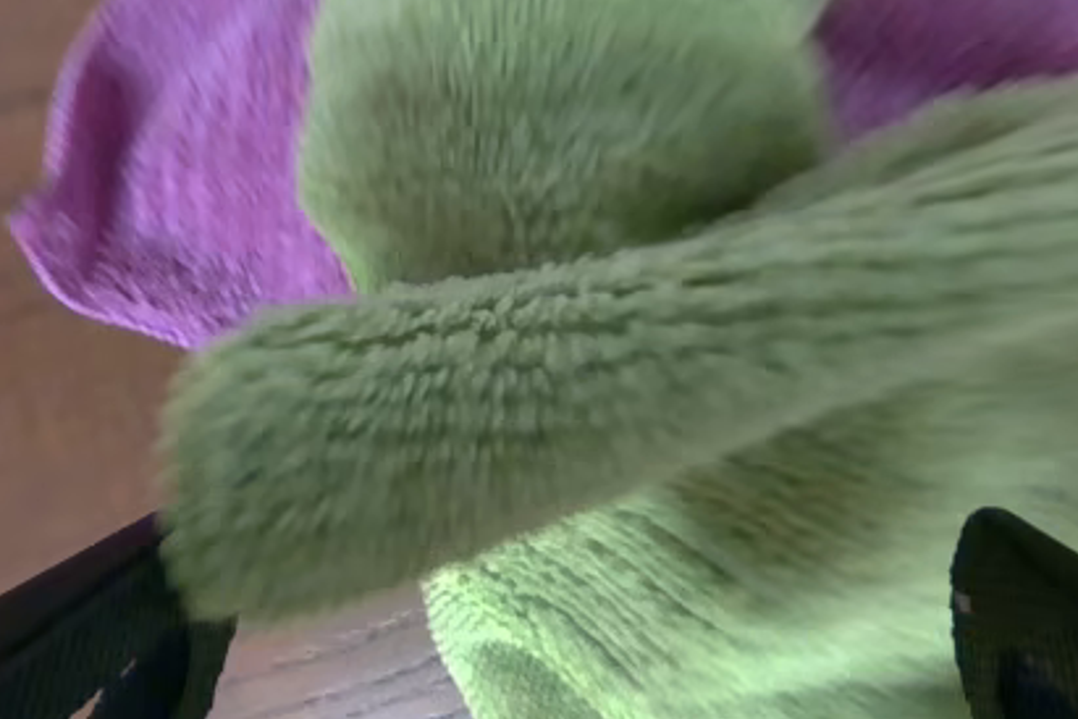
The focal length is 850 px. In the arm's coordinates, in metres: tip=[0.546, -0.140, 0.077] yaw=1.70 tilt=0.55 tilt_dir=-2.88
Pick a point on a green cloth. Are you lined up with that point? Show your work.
Green cloth: pixel (722, 345)
Where the gripper would land: (603, 530)
Offset right in the image ≈ 0.013 m
Offset up in the image ≈ 0.024 m
Image right, in the arm's axes = (cos(yaw), sin(yaw)) = (cos(1.70), sin(1.70)) = (-0.129, 0.992)
Image up, in the arm's axes = (-sin(yaw), cos(yaw)) = (-0.992, -0.129)
Move = offset right × image right + offset up × image up = 0.013 × (-0.129, 0.992) + 0.024 × (-0.992, -0.129) = (-0.025, 0.010) m
Goal = tip + move = (0.546, -0.140) + (-0.025, 0.010) = (0.521, -0.130) m
Length of the move = √((-0.025)² + 0.010²) = 0.027 m
Lined up (within 0.02 m)? 0.027 ≥ 0.02, so no
